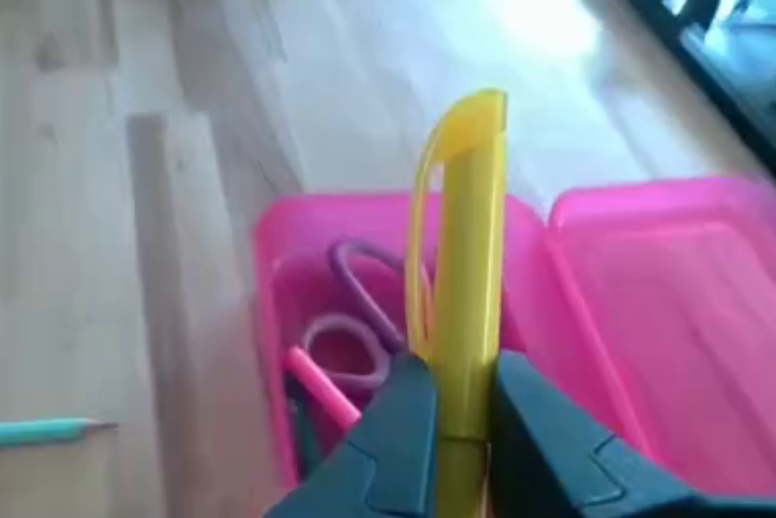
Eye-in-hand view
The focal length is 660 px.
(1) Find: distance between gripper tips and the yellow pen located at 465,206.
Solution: Roughly 3.0 centimetres.
